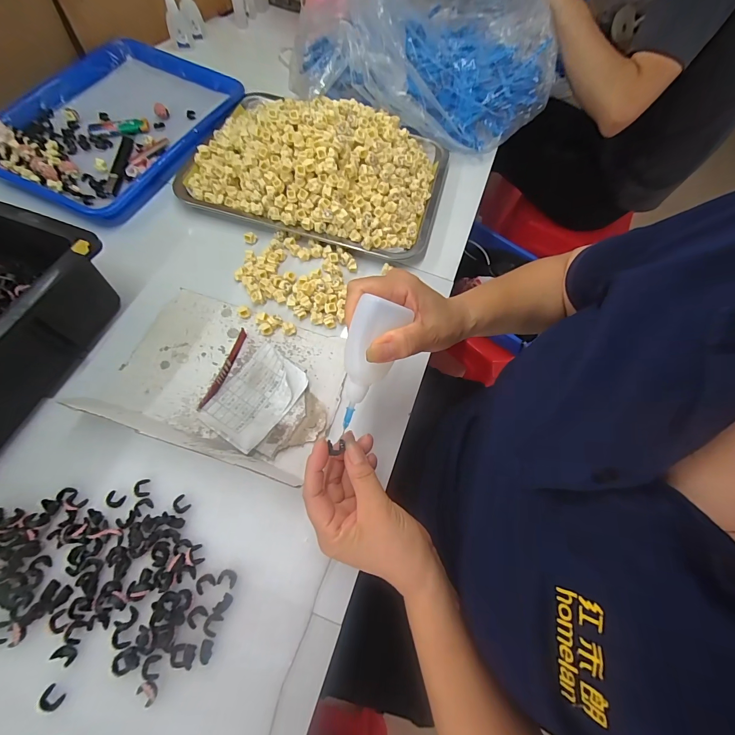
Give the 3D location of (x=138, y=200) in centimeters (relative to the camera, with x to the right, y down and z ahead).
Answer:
(-30.8, -22.4, 45.3)

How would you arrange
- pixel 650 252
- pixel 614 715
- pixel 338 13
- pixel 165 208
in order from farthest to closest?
pixel 338 13
pixel 165 208
pixel 650 252
pixel 614 715

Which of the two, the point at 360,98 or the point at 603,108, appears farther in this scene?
the point at 603,108

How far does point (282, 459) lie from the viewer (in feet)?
1.106

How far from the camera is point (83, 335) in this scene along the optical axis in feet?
1.215

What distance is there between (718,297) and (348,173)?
392mm

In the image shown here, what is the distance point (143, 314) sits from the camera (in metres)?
0.395

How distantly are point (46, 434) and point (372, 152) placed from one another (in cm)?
47.7

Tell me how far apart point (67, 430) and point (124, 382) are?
0.064 metres

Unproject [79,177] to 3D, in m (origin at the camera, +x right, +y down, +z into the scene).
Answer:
(-0.389, -0.256, 0.453)

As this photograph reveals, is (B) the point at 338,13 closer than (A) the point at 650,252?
No

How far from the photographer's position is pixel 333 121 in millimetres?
426

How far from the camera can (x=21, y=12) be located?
1.496 feet

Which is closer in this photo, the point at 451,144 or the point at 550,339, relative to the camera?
the point at 550,339

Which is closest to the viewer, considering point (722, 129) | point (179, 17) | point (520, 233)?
point (179, 17)

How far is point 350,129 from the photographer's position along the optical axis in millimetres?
445

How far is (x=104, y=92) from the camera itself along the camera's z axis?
0.537 m

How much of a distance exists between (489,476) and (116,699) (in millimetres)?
334

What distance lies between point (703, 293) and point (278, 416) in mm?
336

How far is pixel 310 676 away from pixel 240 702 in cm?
5.4

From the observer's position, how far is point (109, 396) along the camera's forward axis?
0.352 metres

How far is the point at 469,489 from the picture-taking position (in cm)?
29.4

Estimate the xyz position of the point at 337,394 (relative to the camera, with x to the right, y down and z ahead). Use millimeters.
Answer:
(-34, 31, 374)
